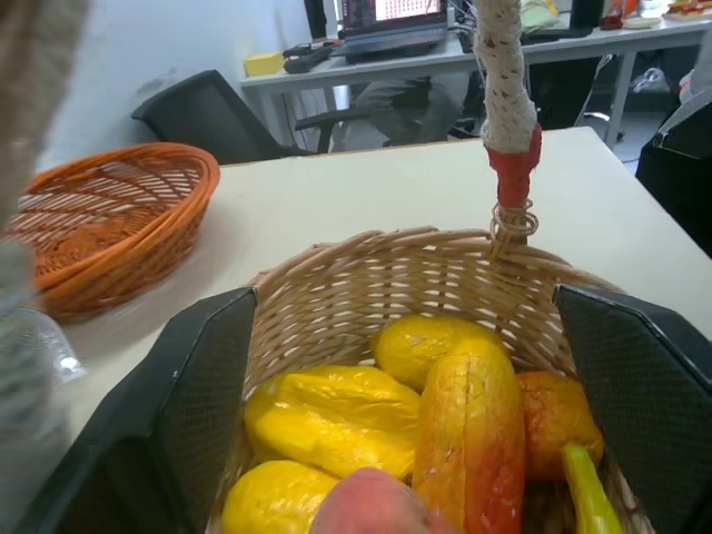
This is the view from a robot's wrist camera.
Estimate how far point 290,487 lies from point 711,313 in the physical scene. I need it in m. ~0.288m.
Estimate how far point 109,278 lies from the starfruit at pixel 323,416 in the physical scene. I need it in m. ~0.243m.
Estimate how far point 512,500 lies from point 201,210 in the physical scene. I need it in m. ~0.361m.
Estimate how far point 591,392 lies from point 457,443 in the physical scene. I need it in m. ~0.088m.
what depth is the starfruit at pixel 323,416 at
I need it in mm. ~204mm.
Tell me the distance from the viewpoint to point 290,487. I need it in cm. ~17.5cm.
